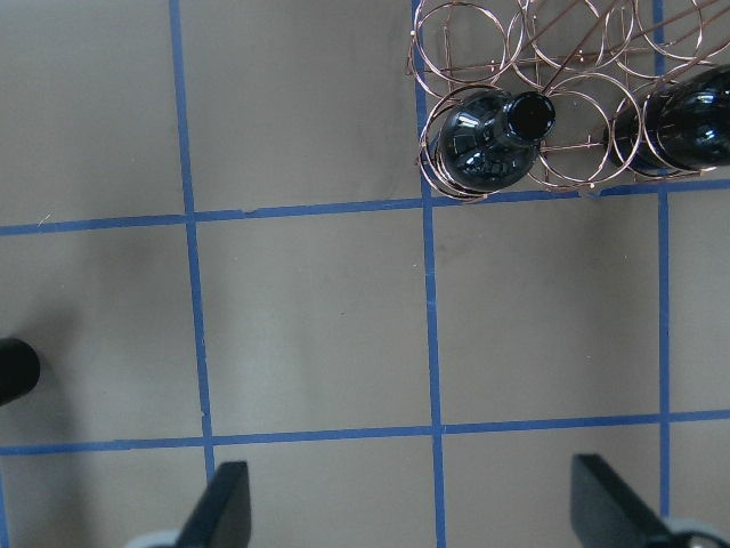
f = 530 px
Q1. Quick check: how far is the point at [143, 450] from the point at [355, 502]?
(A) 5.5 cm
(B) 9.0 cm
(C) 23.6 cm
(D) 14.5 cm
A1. (C) 23.6 cm

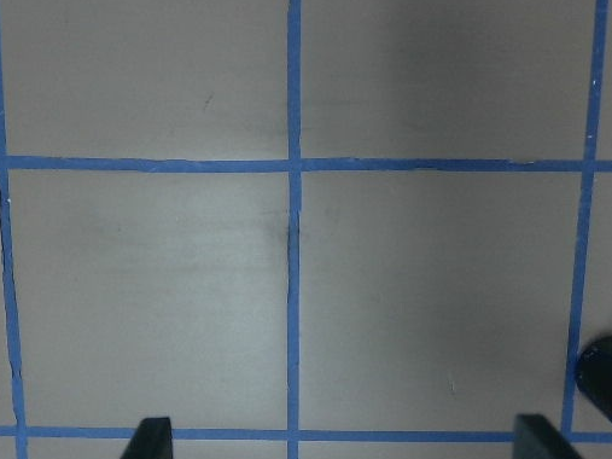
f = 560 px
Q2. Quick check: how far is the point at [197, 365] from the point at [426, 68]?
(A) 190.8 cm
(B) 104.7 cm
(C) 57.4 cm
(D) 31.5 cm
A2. (D) 31.5 cm

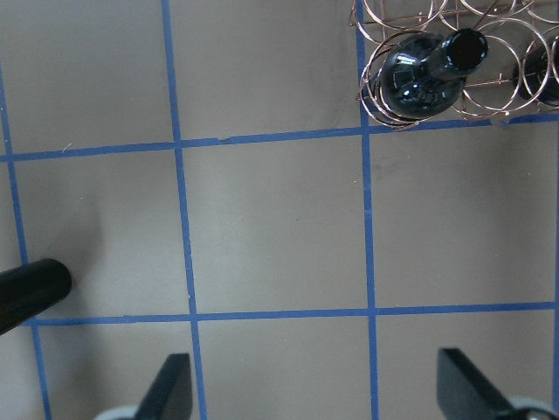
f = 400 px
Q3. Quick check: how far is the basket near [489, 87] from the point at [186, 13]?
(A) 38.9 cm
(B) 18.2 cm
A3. (A) 38.9 cm

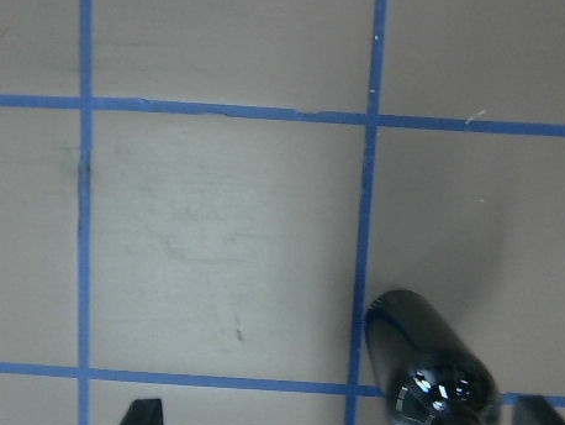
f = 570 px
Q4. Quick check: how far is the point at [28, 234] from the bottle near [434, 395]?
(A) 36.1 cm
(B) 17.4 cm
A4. (A) 36.1 cm

